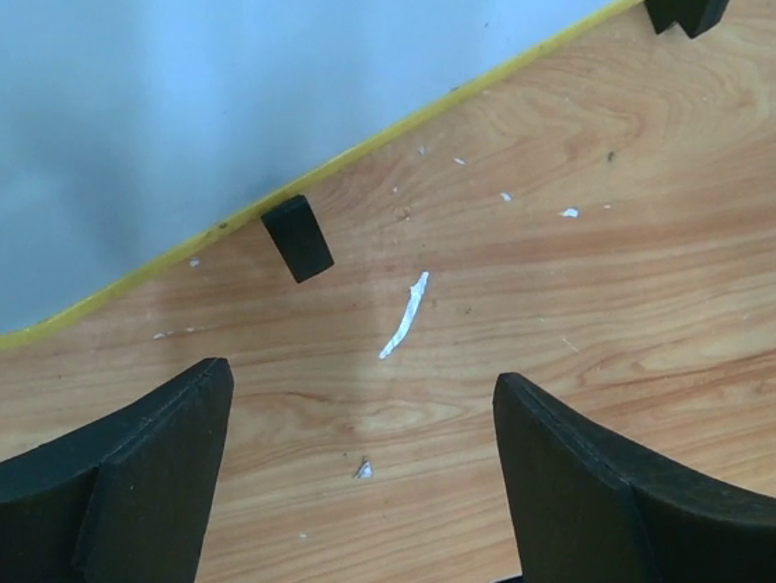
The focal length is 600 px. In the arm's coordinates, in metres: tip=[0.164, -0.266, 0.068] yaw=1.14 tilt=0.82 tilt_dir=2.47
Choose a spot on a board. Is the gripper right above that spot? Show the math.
Board: at (34, 123)
Spot straight below the gripper: (322, 348)
Gap right in the picture ≈ -0.065 m
Gap up in the picture ≈ 0.053 m
Picture right, in the arm's axes = (cos(yaw), sin(yaw)) = (cos(1.14), sin(1.14)) = (0.418, 0.909)
Picture up, in the arm's axes = (-sin(yaw), cos(yaw)) = (-0.909, 0.418)
Move = gap right · picture right + gap up · picture up = -0.065 · (0.418, 0.909) + 0.053 · (-0.909, 0.418) = (-0.075, -0.037) m
Target = tip + move = (0.164, -0.266) + (-0.075, -0.037) = (0.089, -0.303) m
Distance to move = √((-0.075)² + (-0.037)²) = 0.084 m
Lined up (within 0.02 m)? 0.084 ≥ 0.02, so no
